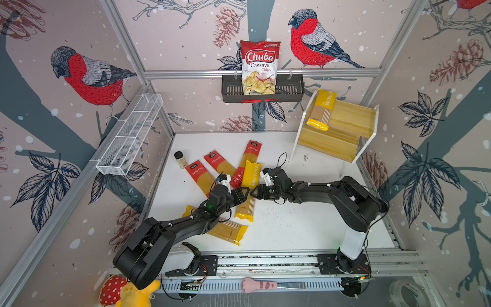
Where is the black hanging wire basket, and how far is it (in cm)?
(289, 88), 96.2 cm
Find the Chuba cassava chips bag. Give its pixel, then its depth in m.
(259, 72), 0.878 m
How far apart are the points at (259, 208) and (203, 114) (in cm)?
67.0
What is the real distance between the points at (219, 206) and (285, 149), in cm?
61.2
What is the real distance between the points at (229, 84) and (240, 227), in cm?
69.8
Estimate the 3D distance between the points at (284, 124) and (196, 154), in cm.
59.9
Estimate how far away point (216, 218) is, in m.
0.669
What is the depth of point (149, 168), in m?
1.021
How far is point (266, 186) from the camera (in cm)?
84.4
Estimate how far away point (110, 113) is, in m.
0.763
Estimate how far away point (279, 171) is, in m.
0.751
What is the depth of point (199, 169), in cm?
102.4
